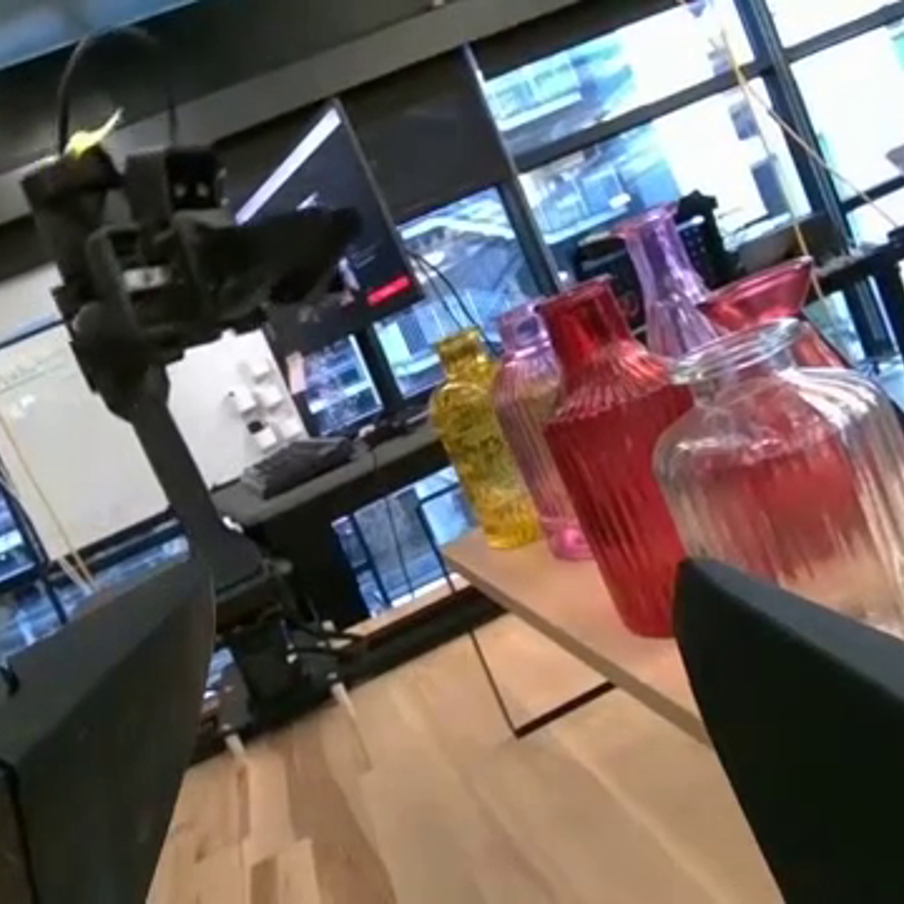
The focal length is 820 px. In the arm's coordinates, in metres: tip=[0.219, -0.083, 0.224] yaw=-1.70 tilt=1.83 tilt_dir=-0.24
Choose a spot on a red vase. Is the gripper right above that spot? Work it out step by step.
Red vase: pixel (621, 405)
Where the gripper would land: below the picture
Error right in the picture ≈ 0.080 m
Error up in the picture ≈ 0.180 m
Picture right, in the arm's axes = (cos(yaw), sin(yaw)) = (cos(-1.70), sin(-1.70)) = (-0.129, -0.992)
Picture up, in the arm's axes = (-sin(yaw), cos(yaw)) = (0.992, -0.129)
Move = error right · picture right + error up · picture up = 0.080 · (-0.129, -0.992) + 0.180 · (0.992, -0.129) = (0.168, -0.103) m
New position = tip + move = (0.219, -0.083) + (0.168, -0.103) = (0.387, -0.186) m
Length of the move = √(0.168² + (-0.103)²) = 0.197 m
Lined up (within 0.02 m)? 0.197 ≥ 0.02, so no
